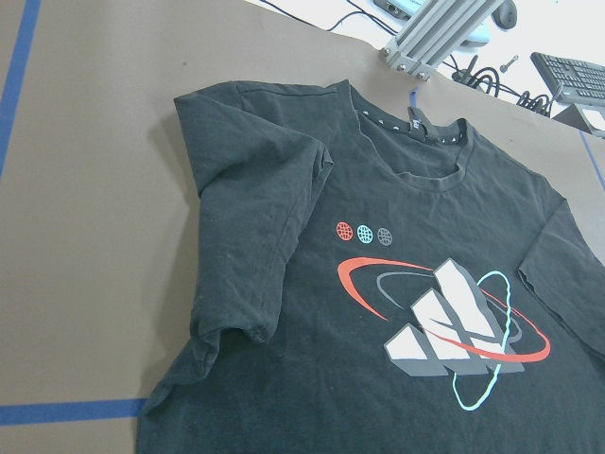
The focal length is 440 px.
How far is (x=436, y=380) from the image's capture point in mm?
374

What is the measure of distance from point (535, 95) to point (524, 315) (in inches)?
27.07

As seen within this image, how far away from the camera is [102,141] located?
1.069ft

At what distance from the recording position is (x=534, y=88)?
0.985 metres

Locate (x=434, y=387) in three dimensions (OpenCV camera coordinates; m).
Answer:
(0.111, 0.133, 0.370)

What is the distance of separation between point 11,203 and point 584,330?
1.827 feet

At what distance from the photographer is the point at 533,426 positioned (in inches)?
15.96

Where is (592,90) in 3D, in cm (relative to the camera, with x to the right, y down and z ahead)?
(71.0, -34.2, 107.4)

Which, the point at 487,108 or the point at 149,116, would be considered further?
the point at 487,108

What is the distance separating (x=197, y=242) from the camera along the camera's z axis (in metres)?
0.331

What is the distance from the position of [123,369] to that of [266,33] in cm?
36.3

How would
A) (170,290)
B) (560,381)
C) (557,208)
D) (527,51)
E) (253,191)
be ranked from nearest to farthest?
1. (170,290)
2. (253,191)
3. (560,381)
4. (557,208)
5. (527,51)

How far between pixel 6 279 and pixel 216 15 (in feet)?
1.051

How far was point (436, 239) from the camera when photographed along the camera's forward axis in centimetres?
45.3

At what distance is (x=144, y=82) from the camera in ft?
1.205

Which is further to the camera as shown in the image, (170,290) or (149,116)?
(149,116)

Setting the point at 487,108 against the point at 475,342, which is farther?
the point at 487,108

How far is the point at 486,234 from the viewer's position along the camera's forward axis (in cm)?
49.6

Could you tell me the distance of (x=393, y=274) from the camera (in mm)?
405

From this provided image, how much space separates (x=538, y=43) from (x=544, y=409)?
1025 mm

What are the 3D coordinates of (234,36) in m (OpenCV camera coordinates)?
(-0.069, -0.196, 0.445)

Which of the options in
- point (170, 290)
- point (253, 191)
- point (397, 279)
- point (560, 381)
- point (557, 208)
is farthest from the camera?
point (557, 208)

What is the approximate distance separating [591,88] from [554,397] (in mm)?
941
